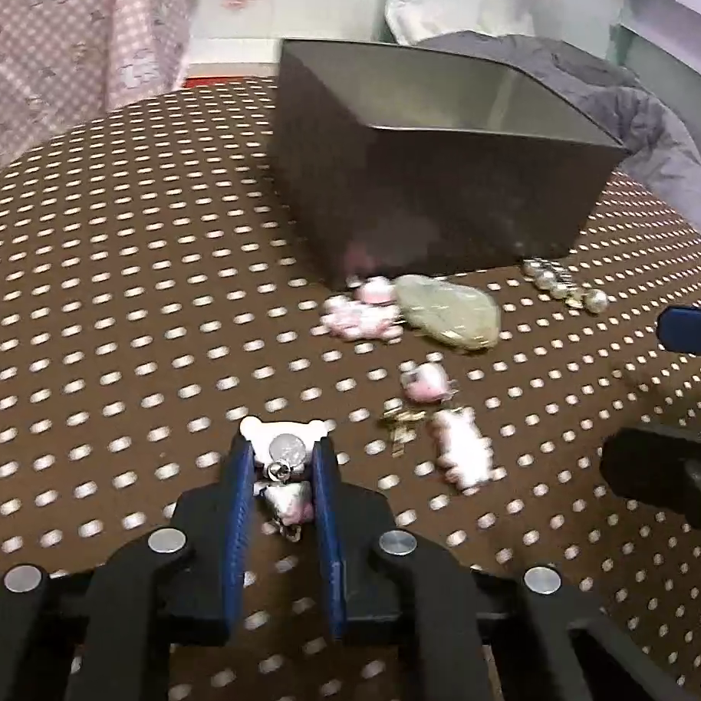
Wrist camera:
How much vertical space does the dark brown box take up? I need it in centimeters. It stands 6.7 cm high.
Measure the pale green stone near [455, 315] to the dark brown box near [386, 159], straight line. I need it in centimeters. Roughly 6.3 cm.
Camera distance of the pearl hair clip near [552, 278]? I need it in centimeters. I'd say 18.7 cm.
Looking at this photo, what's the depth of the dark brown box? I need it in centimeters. Somewhere near 13.4 cm.
